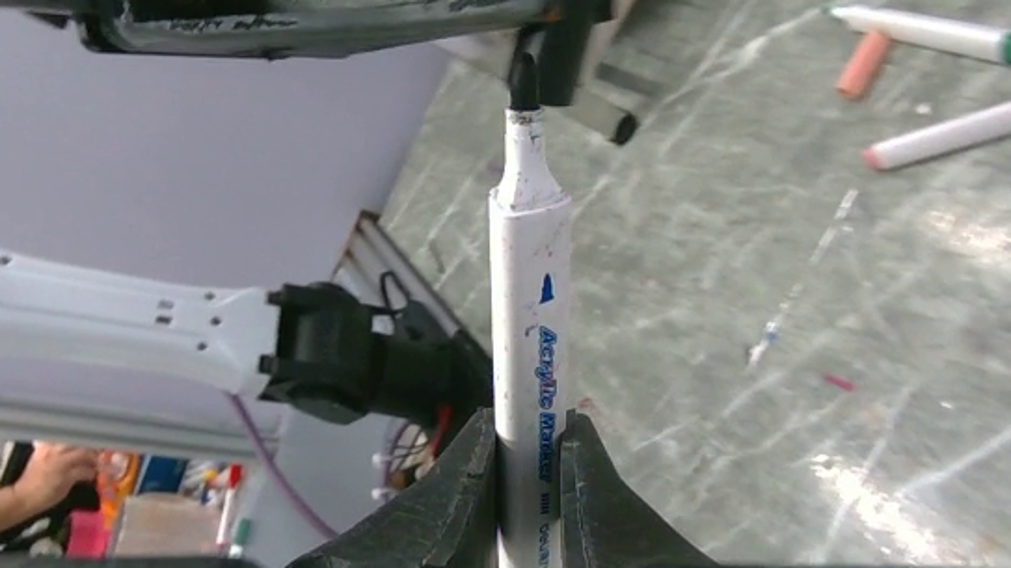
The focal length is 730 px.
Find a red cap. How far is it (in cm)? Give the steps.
Location: (861, 64)
Edge pixels: (845, 98), (883, 34)
Size in the image = √((883 − 845)² + (98 − 34)²) = 74 px
Physical size ≈ 3.4 cm
Depth = focal length × physical size / size in the image = 730 × 3.4 / 74 = 33.5 cm
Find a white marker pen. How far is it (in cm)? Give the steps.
Location: (529, 380)
Edge pixels: (492, 334), (566, 334)
Size in the image = 566 − 492 = 74 px
Physical size ≈ 1.2 cm
Depth = focal length × physical size / size in the image = 730 × 1.2 / 74 = 11.8 cm
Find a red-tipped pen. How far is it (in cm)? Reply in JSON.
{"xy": [998, 116], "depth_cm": 30.0}
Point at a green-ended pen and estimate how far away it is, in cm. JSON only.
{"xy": [935, 32], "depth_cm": 32.7}
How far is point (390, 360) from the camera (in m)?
0.539
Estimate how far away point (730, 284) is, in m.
0.394
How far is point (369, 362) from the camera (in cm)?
52.5
